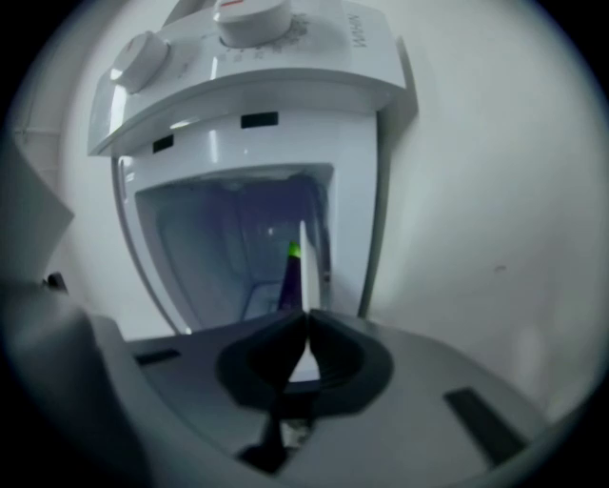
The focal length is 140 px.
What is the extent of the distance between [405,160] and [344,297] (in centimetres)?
12.7

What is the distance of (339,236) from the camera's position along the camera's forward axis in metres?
0.111

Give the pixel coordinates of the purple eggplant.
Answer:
(287, 283)

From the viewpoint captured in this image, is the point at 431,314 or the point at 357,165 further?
the point at 357,165

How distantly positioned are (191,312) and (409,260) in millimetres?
244

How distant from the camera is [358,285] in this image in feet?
0.424

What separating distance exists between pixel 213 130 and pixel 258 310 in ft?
1.219

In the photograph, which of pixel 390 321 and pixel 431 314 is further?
pixel 390 321

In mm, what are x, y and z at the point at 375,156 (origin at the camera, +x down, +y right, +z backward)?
(-60, 48, -89)

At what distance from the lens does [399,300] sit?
9.2 cm

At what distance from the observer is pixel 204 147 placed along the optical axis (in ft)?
0.245

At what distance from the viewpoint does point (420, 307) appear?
0.071 metres

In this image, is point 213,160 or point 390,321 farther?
point 390,321

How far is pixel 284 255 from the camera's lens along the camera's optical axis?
40.0 centimetres

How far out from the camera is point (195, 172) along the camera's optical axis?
0.080 meters

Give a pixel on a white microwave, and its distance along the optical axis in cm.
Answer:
(284, 114), 7.4 cm

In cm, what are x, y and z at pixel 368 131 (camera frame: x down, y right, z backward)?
(-7.6, 4.2, -8.1)

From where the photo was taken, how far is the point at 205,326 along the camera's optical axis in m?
0.167

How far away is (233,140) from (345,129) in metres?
0.075
